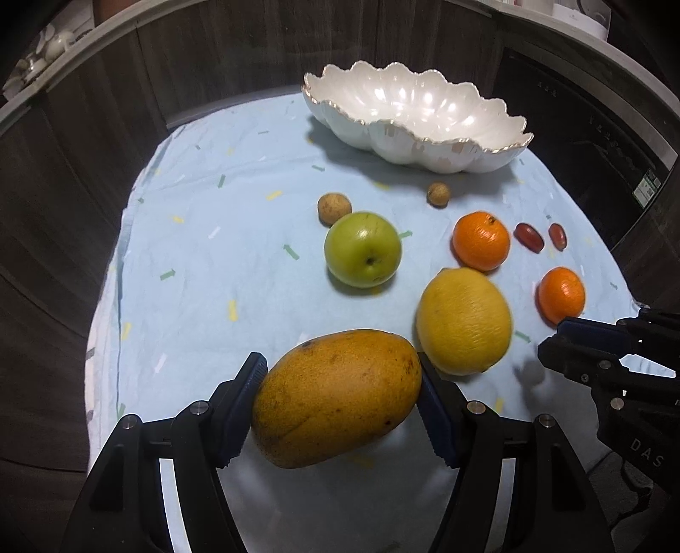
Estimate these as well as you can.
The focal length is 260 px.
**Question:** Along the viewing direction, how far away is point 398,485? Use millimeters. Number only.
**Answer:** 110

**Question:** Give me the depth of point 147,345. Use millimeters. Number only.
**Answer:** 146

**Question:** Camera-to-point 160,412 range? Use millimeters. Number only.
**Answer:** 125

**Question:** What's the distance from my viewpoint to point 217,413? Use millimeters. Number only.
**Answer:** 73

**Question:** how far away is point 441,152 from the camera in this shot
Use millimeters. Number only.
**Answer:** 183

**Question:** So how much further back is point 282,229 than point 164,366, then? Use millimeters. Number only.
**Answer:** 59

